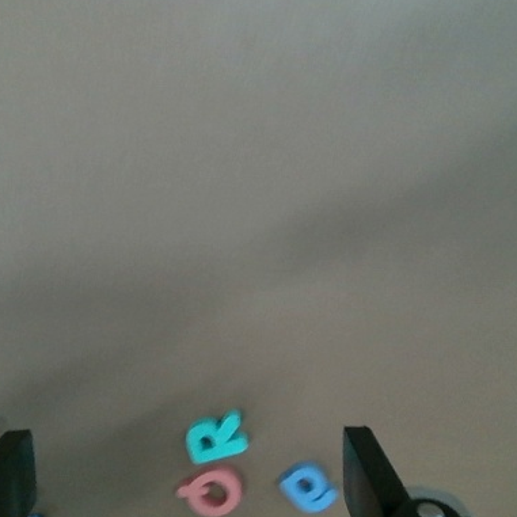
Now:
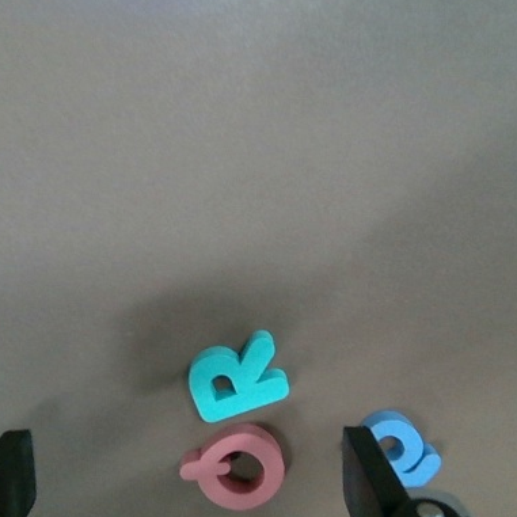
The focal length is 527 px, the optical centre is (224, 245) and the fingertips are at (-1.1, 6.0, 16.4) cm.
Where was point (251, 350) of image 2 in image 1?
[226, 421]
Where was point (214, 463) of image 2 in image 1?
[198, 488]
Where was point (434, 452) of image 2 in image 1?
[334, 489]
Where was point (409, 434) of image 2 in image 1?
[318, 477]
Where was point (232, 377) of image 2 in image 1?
[213, 437]
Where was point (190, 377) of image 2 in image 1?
[187, 436]
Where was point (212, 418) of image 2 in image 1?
[198, 461]
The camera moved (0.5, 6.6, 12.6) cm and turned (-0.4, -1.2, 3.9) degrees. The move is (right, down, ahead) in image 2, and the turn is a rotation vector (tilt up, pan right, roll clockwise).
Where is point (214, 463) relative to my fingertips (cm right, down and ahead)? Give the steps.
Same point in image 1: (198, 488)
Lens distortion: small, but the parallax is too slight for a reliable depth
Depth ≈ 19.8 cm
Right of the camera = (x − centre x) × depth / focal length = (214 − 224) × 19.8 / 527 = -0.4 cm
Down from the camera = (y − centre y) × depth / focal length = (463 − 245) × 19.8 / 527 = 8.2 cm
Offset = (right, down, depth) − fingertips = (-0.4, 8.2, 19.8) − (-1.1, 6.0, 16.4) = (0.7, 2.2, 3.4) cm
Is that point where the fingertips would close? no
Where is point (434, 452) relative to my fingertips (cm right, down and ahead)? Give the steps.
Same point in image 1: (334, 489)
Lens distortion: small
Without the rotation = (334, 489) rotated by (0.4, 1.2, -3.9) degrees = (361, 477)
Shift in x = 361 − 434 = -73 px
Pixels from centre = 361 − 224 = 137 px
Depth = (focal length × move right − pixels from centre × move ahead) / shift = (527 × 0.5 − 137 × 12.6) / (-73) = (263.5 − 1726.2) / (-73) = -1462.7 / (-73) = 20.0 cm
Right of the camera = (x − centre x) × depth / focal length = (434 − 224) × 20.0 / 527 = 8.0 cm
Down from the camera = (y − centre y) × depth / focal length = (452 − 245) × 20.0 / 527 = 7.9 cm
Offset = (right, down, depth) − fingertips = (8.0, 7.9, 20.0) − (-1.1, 6.0, 16.4) = (9.1, 1.9, 3.6) cm
Is that point where the fingertips would close? no
